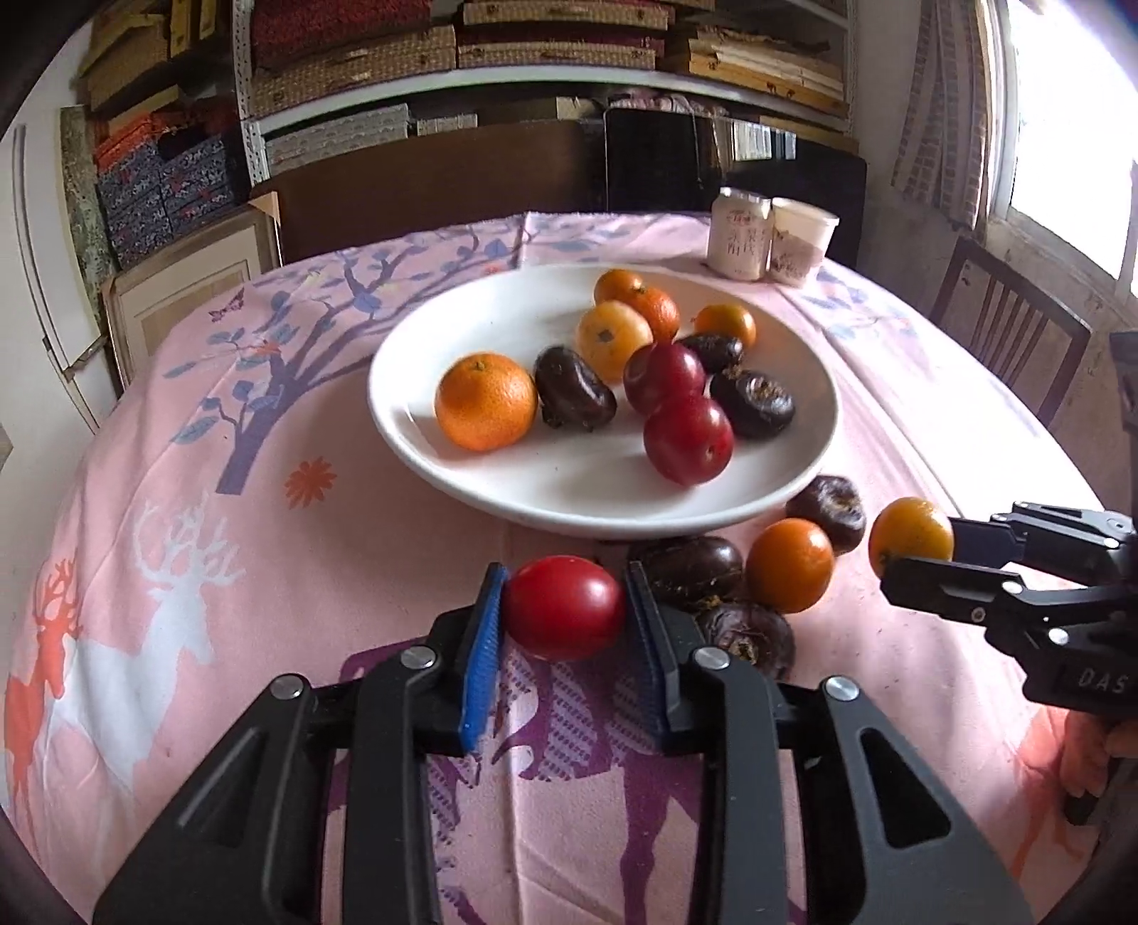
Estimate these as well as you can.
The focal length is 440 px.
(1) Check whether the width of the orange near (484, 399) is under 7 centimetres. Return JSON.
Solution: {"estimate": true}
(2) distance from camera to the orange near (484, 399)? Answer in centimetres. Return JSON.
Solution: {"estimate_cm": 18.0}
(3) Camera-wise, the paper cup or the fruit near (791, 553), which is closer? Return JSON.
Solution: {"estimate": "fruit"}
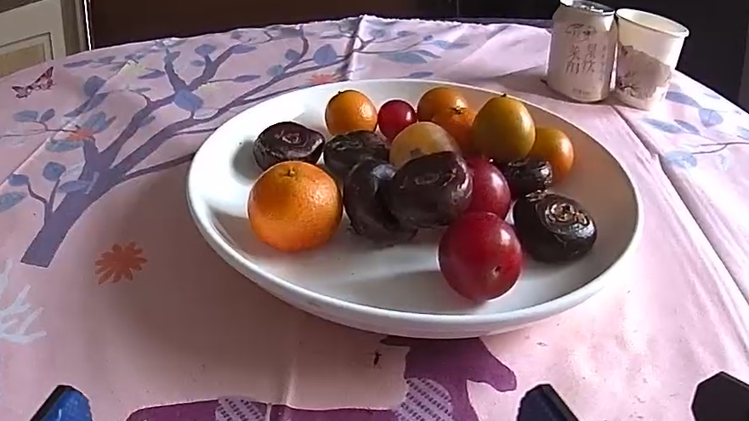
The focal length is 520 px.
(4) distance from camera to the paper cup? Answer in centimetres. Return JSON.
Solution: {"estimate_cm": 36.6}
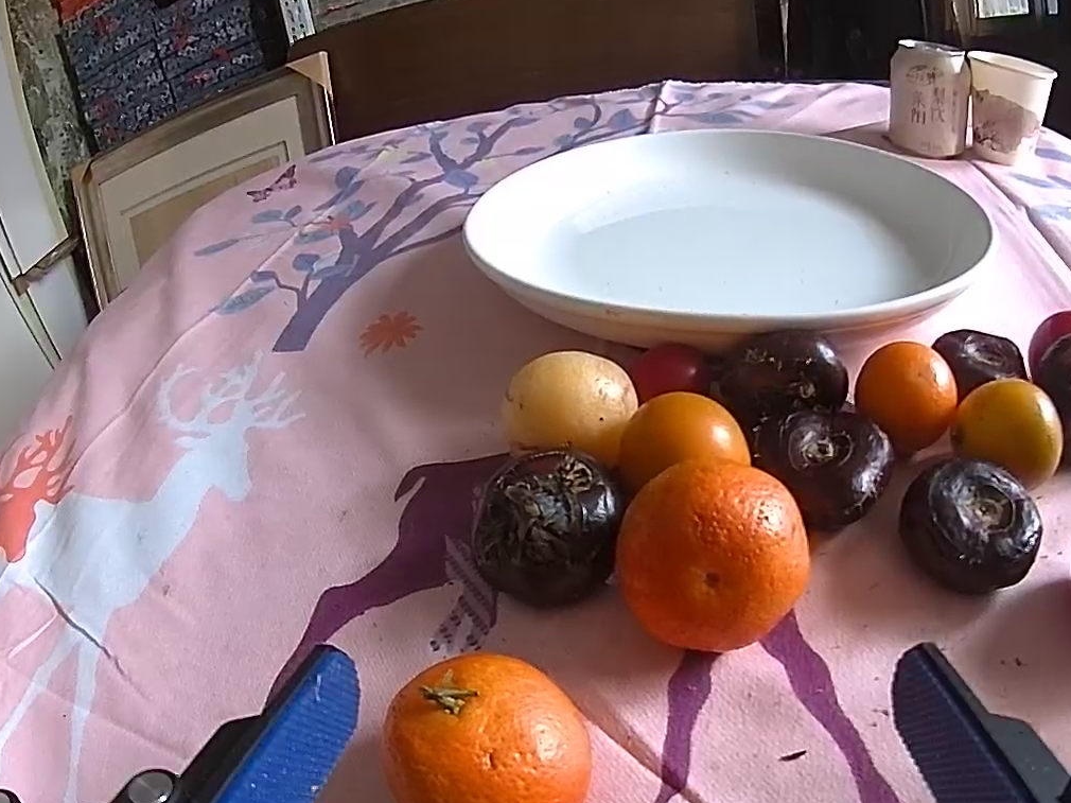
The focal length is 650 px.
(5) distance from camera to the bigger orange near (713, 550)? Answer in centimetres. Return JSON.
Solution: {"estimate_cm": 14.1}
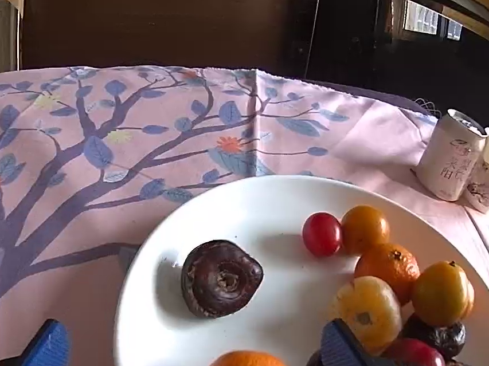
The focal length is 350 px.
(6) distance from camera to the orange near (366, 227)? Answer in centimetres. Return JSON.
Solution: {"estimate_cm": 21.8}
